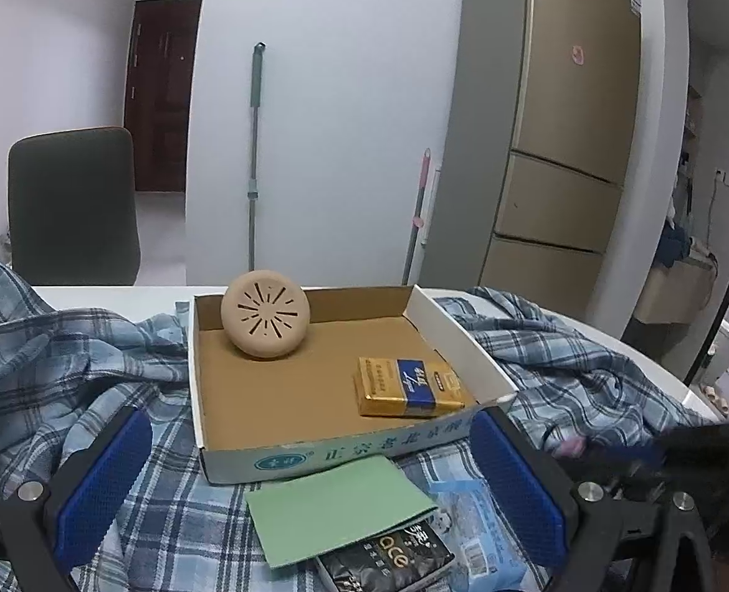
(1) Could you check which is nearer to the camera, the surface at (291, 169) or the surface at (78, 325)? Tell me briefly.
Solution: The surface at (78, 325), I think.
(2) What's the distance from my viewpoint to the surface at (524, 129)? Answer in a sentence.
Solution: I'd estimate 36.5 in.
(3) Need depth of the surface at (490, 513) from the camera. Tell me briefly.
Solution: Somewhere near 7.6 in.
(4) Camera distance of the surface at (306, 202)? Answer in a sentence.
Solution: I'd estimate 54.6 in.
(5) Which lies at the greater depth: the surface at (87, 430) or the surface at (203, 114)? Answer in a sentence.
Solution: It would be the surface at (203, 114).
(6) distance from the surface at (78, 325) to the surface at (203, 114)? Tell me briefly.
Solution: Close to 46.3 in.
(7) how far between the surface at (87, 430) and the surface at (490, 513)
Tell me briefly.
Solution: About 10.2 in.
